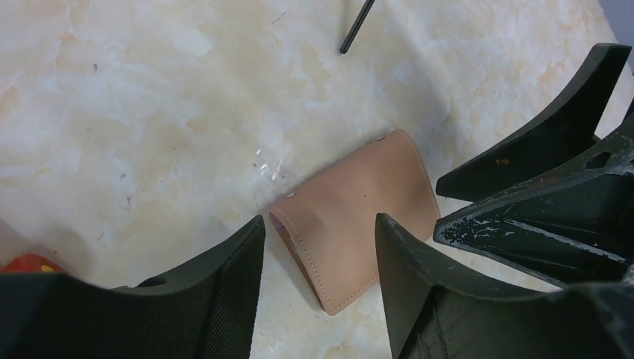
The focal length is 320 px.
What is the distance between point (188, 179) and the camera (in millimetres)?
171

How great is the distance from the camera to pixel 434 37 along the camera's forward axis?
257mm

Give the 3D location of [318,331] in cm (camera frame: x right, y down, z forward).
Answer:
(-0.2, 9.2, 19.5)

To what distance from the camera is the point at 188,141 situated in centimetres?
17.2

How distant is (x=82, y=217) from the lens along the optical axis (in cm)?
15.0

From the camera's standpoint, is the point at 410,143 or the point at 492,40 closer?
the point at 410,143

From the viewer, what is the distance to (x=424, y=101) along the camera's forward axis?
0.808ft

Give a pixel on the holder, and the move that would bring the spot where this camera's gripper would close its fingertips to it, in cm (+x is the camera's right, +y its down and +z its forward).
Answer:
(359,232), offset (2.2, 1.2, 4.1)

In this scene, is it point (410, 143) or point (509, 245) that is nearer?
point (509, 245)

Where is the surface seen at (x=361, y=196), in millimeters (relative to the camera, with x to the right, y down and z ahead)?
(23, 10, 193)

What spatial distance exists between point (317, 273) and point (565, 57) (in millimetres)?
353

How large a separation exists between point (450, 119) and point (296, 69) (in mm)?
132

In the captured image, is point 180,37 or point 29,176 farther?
point 180,37

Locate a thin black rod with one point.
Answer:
[357,26]

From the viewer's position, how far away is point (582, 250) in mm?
151

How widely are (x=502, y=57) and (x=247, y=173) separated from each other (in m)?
0.257

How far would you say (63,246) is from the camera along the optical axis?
14.6cm

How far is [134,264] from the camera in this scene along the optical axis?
157mm

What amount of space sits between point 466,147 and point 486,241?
11.6 centimetres
